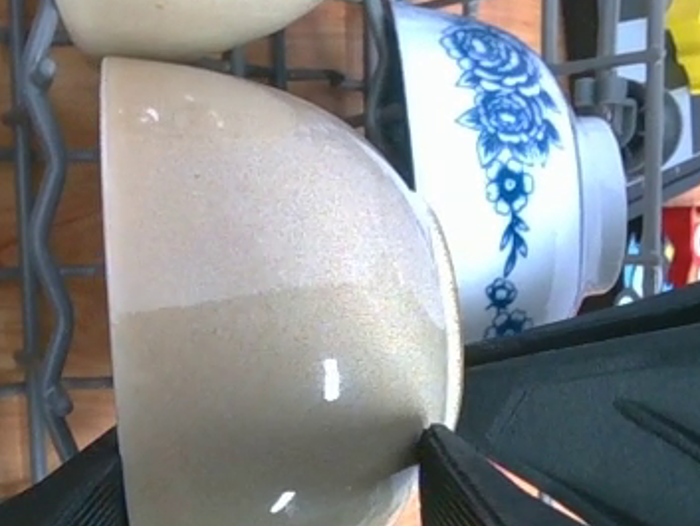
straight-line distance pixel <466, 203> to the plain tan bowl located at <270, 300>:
75 mm.
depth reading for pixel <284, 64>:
269 mm.
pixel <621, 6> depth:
392 mm.
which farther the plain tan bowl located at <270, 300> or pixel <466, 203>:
Pixel <466, 203>.
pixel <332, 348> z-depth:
131 mm.
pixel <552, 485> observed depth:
164 mm.
